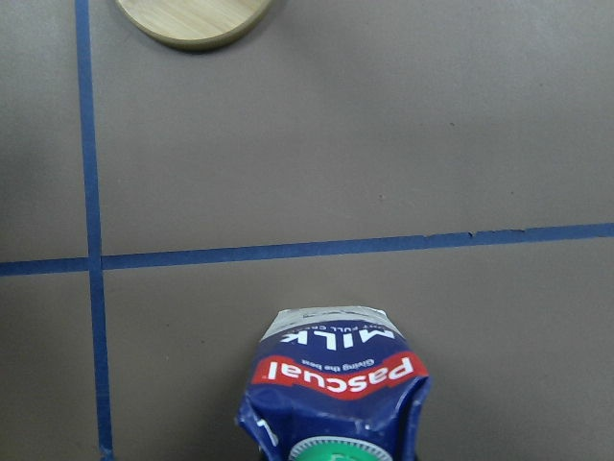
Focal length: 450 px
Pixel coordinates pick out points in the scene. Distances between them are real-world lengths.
The vector from the point at (x=65, y=54) to the point at (x=13, y=439) has a length of 28.3 cm.
The estimated distance from the point at (x=189, y=269) to the point at (x=137, y=253) is 3.9 cm.
As far as I can tell, the point at (x=22, y=314) is 32.3 cm from the camera.
